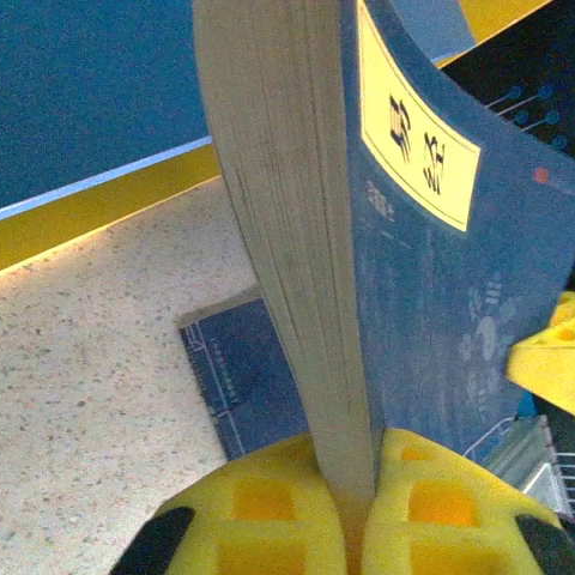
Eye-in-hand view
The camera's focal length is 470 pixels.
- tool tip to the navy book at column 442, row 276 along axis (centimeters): 7.5
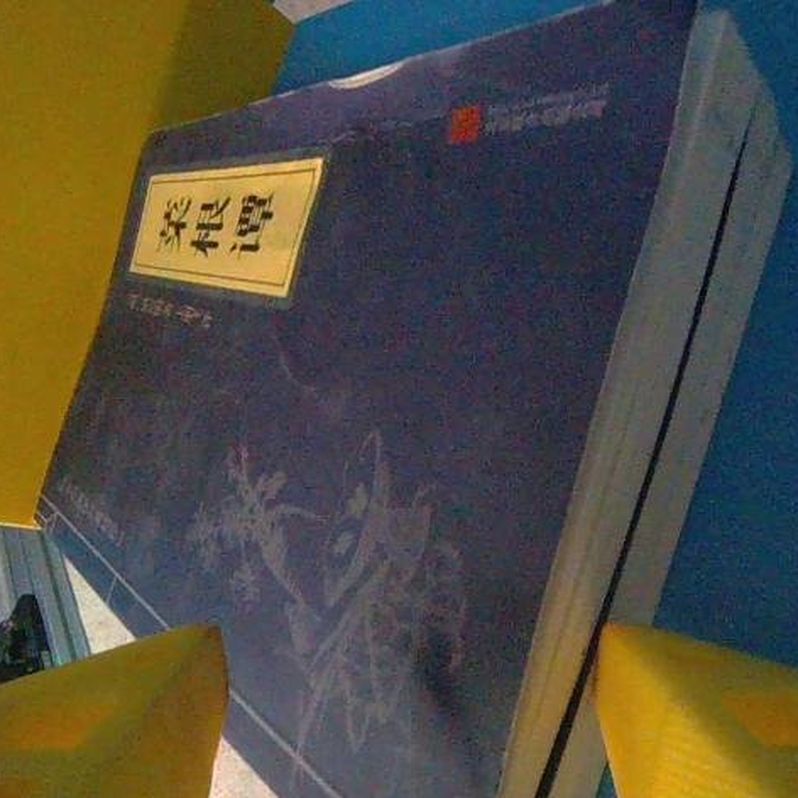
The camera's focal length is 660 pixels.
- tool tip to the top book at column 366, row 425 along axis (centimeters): 3.0
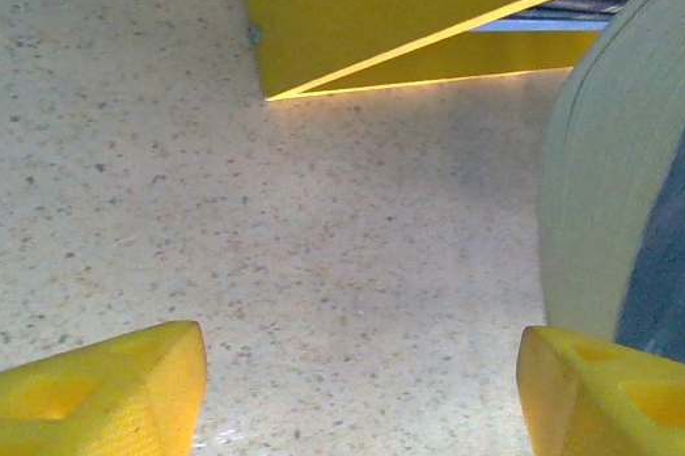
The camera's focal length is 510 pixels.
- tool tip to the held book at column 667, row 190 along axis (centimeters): 4.7
